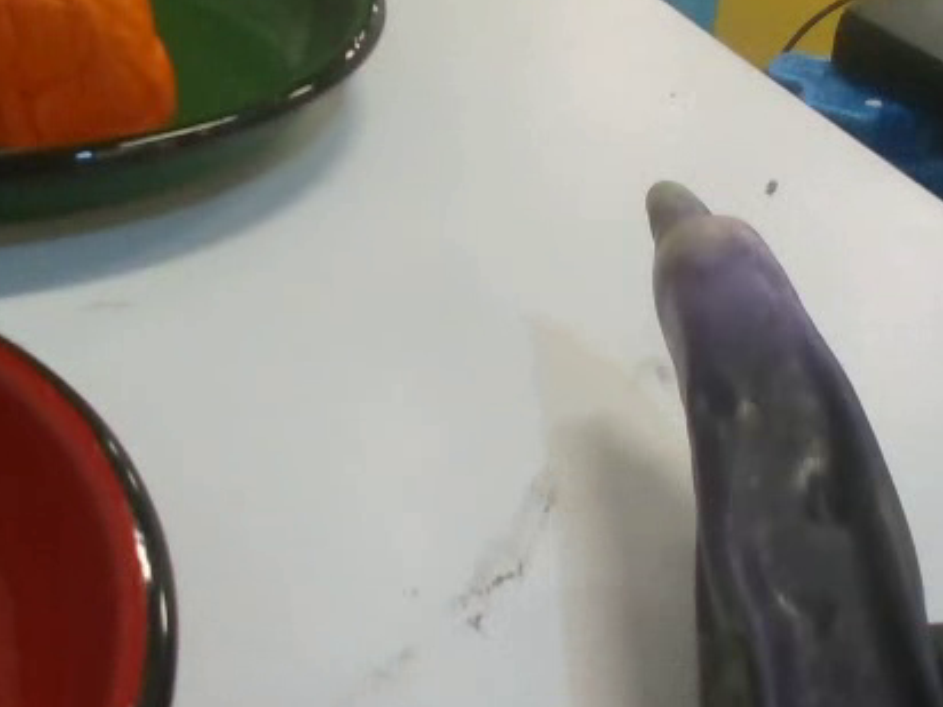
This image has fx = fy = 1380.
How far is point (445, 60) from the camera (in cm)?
45.5
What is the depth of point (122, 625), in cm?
20.1
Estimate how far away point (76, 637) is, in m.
0.215
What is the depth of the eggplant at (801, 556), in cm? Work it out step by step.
True size ≈ 2.9 cm
Edges: (696, 585), (907, 529)
Size in the image = √((907 - 696)² + (585 - 529)²) = 218 px
Depth = focal length · true size / size in the image = 1380 · 2.9 / 218 = 18.4 cm
